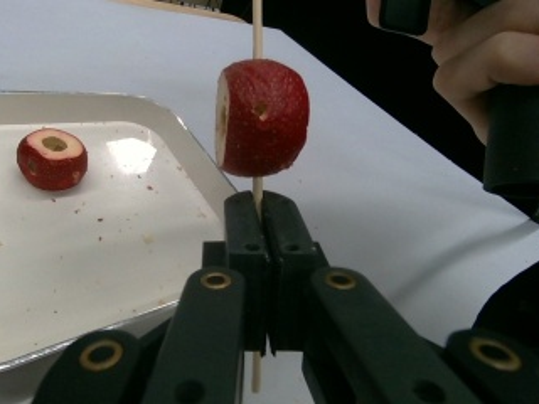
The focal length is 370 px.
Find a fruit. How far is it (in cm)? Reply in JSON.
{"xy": [51, 154], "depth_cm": 16.9}
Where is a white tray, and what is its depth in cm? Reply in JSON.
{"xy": [14, 265], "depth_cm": 14.6}
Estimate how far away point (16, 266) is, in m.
0.15
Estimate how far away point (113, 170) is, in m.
0.20
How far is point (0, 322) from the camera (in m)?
0.13
